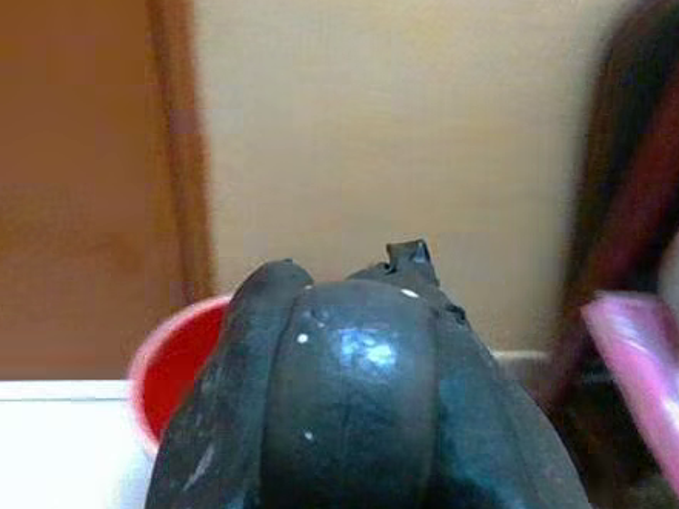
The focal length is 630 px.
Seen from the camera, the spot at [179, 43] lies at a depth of 637 mm.
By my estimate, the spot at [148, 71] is 654 mm from the camera.
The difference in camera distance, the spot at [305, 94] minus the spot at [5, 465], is -210 mm.
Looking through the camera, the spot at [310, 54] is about 650 mm away.
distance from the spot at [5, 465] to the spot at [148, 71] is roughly 628 mm
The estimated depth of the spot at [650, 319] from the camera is 645 mm.
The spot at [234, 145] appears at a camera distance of 716 mm.
